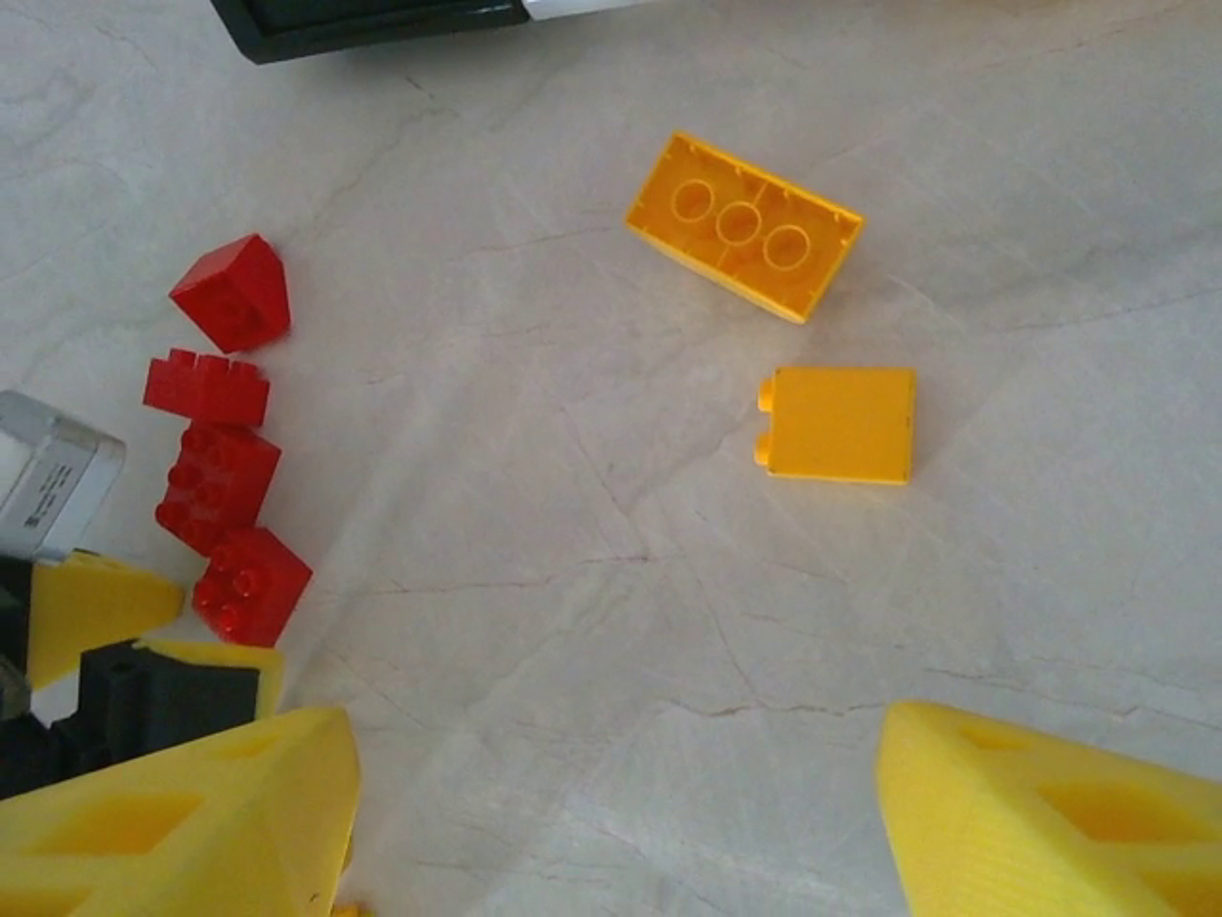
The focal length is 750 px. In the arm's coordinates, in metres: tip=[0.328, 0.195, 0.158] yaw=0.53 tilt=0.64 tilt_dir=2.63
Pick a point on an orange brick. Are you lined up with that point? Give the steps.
Orange brick: at (747, 226)
Spot straight below the gripper: (782, 613)
Gap right in the picture ≈ -0.002 m
Gap up in the picture ≈ 0.113 m
Picture right, in the arm's axes = (cos(yaw), sin(yaw)) = (cos(0.53), sin(0.53)) = (0.863, 0.506)
Picture up, in the arm's axes = (-sin(yaw), cos(yaw)) = (-0.506, 0.863)
Move = gap right * picture right + gap up * picture up = -0.002 * (0.863, 0.506) + 0.113 * (-0.506, 0.863) = (-0.059, 0.097) m
New position = tip + move = (0.328, 0.195) + (-0.059, 0.097) = (0.269, 0.292) m
Distance to move = sqrt((-0.059)^2 + 0.097^2) = 0.114 m
Lined up (within 0.02 m)? 0.114 >= 0.02, so no
